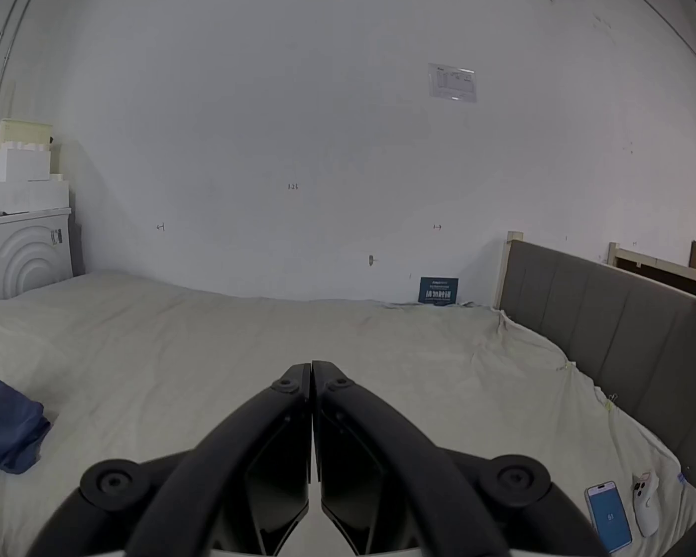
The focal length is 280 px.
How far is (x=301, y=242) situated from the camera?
1.149 meters

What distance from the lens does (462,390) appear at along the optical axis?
1.992 feet

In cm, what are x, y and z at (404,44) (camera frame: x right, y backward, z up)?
(27.4, -92.2, 98.5)

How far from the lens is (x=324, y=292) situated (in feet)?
3.958

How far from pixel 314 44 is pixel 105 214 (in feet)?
4.437

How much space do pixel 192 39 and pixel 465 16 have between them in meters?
1.329

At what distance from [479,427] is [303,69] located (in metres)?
1.328

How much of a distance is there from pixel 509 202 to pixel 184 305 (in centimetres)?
142.1

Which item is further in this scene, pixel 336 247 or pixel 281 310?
pixel 336 247

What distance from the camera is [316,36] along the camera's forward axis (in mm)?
903

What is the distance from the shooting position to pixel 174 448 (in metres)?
0.370

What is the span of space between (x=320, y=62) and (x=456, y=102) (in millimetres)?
605

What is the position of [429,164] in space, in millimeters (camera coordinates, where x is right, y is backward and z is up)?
(345, -1074, 459)

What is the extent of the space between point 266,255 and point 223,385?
2.272 ft

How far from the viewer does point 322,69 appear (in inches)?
37.47

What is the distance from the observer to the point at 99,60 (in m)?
0.825

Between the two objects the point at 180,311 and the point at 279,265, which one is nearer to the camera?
the point at 180,311

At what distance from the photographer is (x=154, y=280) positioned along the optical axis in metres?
1.165

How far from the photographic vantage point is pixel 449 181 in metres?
1.095

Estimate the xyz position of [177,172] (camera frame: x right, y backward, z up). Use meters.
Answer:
(-0.764, -1.051, 0.465)
